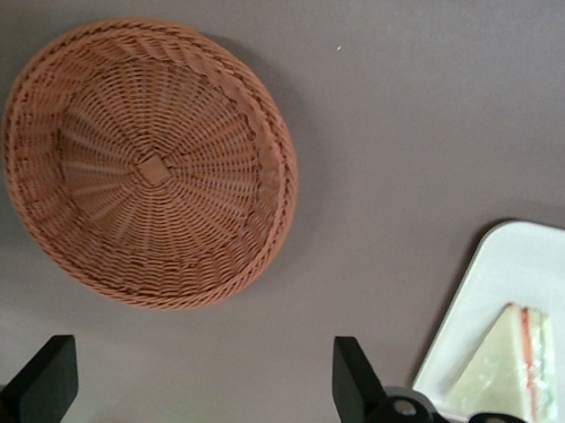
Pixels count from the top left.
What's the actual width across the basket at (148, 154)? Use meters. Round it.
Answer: Just about 0.29m.
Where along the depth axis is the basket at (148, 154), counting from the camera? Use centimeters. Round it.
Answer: The depth is 45cm.
